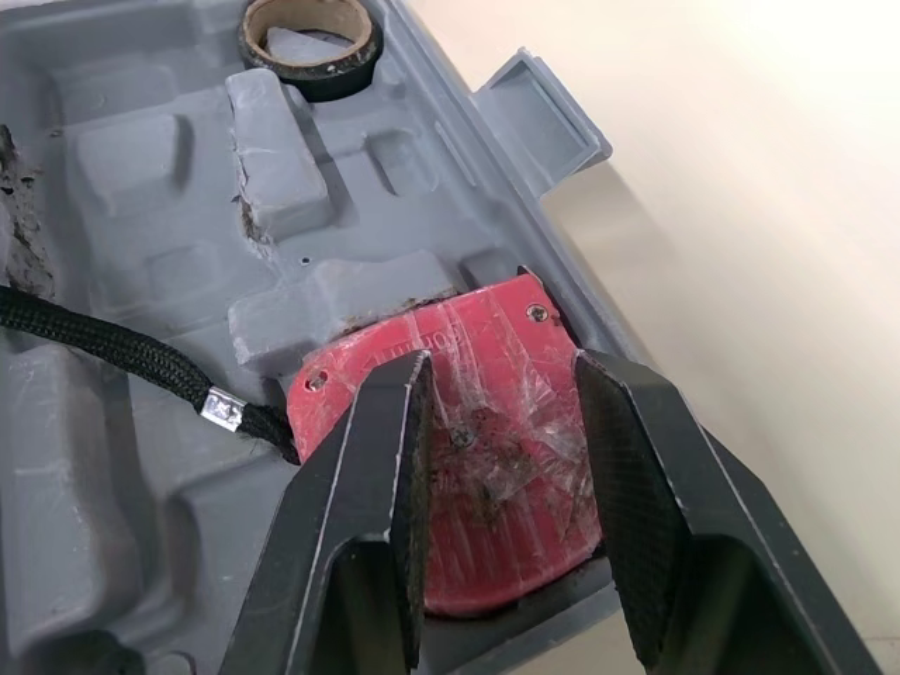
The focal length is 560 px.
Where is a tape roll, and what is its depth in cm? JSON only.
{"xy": [324, 63], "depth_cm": 15.5}
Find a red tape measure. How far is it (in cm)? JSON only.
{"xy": [487, 422], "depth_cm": 9.9}
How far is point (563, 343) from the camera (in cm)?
10.7
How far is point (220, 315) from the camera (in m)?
0.124
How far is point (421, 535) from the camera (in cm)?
7.2
